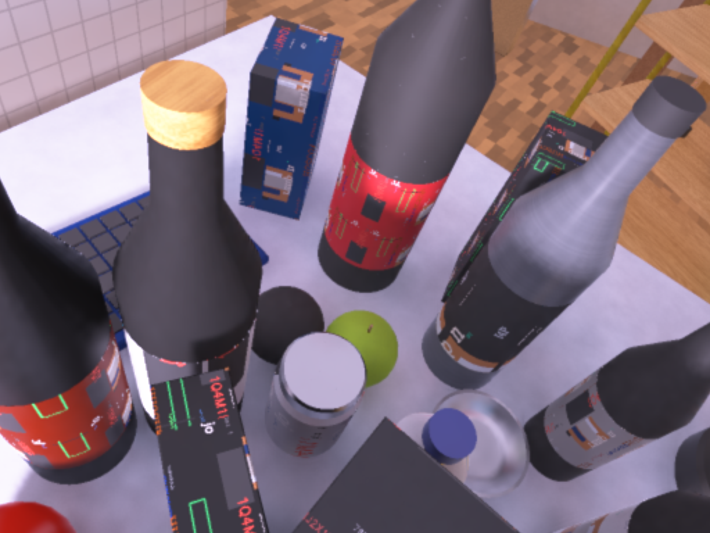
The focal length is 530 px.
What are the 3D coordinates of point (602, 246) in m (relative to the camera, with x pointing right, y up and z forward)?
(0.155, 0.013, 0.334)

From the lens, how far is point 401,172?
0.395 meters

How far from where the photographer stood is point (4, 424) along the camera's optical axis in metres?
0.278

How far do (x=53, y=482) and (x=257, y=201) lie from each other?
299 millimetres

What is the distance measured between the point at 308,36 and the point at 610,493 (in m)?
0.482

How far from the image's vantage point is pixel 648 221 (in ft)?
4.420

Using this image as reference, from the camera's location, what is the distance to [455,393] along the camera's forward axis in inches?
18.27

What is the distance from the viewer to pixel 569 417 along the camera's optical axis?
1.346 feet

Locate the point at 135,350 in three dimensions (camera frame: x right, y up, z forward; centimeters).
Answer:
(-12.3, -4.7, 29.8)

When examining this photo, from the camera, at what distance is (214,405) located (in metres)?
0.245

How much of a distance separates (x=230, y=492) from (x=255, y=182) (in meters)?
0.352

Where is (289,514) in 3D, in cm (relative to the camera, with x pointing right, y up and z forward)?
(-4.9, -18.4, 39.6)

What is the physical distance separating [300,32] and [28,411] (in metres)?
0.370

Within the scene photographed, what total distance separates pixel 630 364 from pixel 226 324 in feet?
0.885

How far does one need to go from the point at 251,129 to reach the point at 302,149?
0.048 metres

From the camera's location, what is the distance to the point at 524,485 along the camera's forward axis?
45.0 centimetres

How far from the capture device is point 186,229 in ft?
0.761

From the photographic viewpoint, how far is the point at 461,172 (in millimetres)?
667
